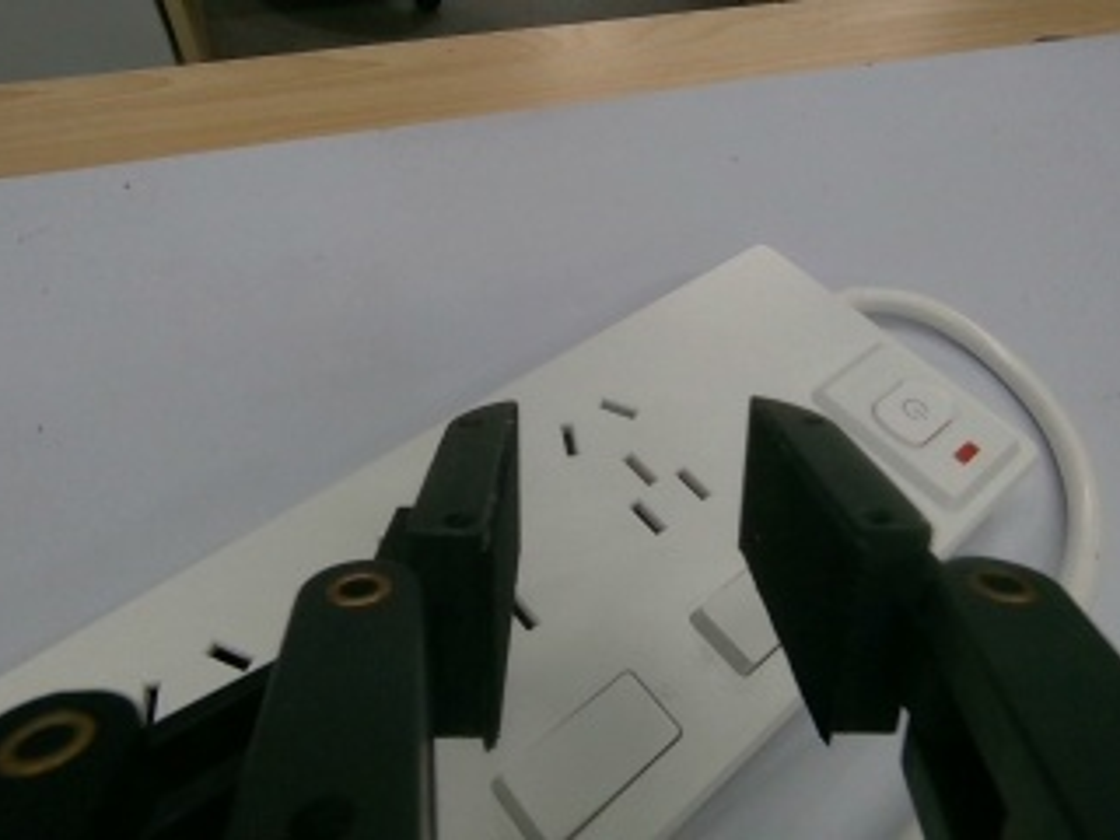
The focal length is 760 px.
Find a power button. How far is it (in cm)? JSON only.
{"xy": [915, 411], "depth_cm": 16.7}
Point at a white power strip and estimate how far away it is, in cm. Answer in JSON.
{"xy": [652, 691], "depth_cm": 12.9}
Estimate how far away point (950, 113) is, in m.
0.294
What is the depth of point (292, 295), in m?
0.213
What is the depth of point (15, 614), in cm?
15.4
